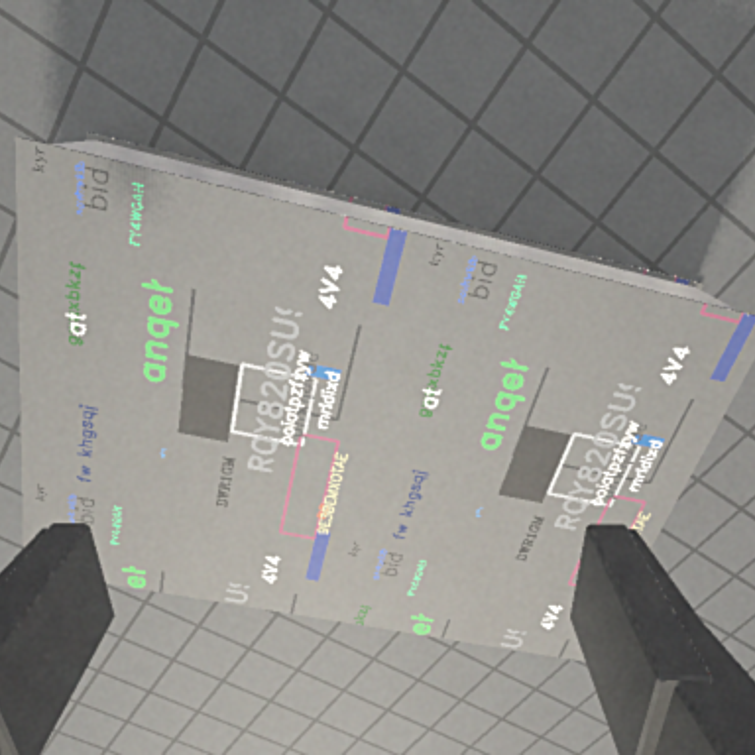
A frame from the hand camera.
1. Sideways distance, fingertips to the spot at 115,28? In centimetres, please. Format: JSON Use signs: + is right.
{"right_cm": -5.7}
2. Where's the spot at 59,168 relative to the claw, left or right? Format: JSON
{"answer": "left"}
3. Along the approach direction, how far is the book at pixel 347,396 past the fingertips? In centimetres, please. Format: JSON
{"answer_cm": 4.1}
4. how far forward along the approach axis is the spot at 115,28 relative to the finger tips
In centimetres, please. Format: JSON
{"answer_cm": 7.4}
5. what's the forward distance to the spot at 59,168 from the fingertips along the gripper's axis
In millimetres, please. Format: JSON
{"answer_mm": 40}
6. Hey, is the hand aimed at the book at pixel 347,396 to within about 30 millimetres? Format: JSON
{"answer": true}
